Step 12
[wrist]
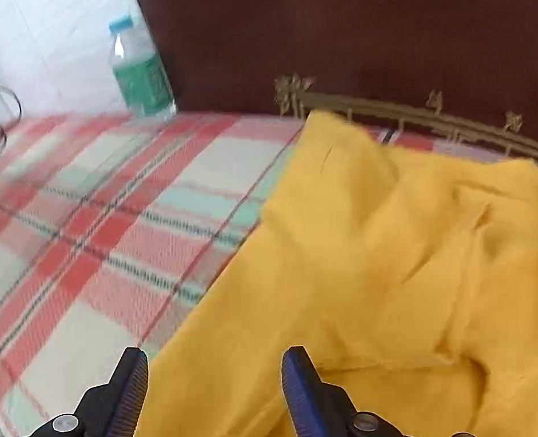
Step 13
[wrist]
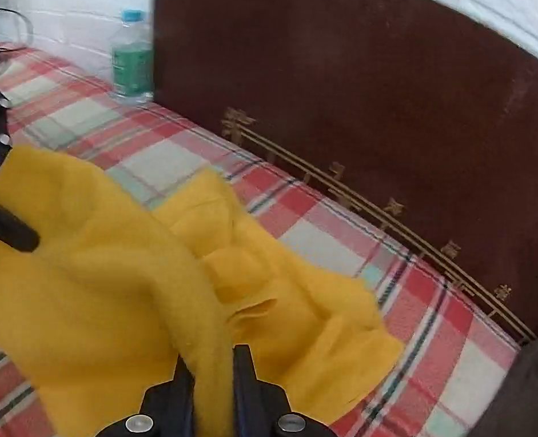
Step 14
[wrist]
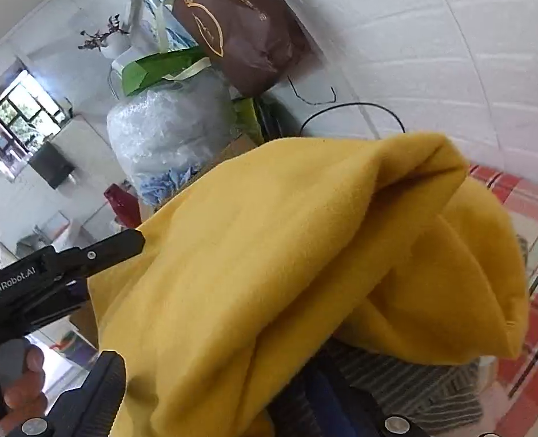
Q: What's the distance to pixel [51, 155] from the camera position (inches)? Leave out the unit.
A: 72.2
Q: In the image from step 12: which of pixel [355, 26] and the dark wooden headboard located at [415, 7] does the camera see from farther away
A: pixel [355, 26]
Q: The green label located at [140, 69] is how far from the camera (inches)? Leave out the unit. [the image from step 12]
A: 16.1
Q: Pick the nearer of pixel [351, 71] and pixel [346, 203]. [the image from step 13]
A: pixel [351, 71]
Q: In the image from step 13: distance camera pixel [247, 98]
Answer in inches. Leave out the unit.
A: 16.2
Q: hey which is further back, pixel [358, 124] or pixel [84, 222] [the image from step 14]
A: pixel [84, 222]
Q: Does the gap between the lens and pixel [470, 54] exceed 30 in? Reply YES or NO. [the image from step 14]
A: NO
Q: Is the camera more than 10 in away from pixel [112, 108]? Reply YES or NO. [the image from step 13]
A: YES
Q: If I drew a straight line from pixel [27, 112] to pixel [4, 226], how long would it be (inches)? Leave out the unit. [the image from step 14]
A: 28.9
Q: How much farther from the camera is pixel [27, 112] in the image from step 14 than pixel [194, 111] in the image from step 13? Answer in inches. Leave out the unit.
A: 50.1
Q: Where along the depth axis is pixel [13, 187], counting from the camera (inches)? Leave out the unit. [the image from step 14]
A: 69.7
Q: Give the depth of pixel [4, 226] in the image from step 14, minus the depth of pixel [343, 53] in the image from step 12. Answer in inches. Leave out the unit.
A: 58.3
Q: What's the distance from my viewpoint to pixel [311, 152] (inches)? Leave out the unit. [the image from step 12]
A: 9.2
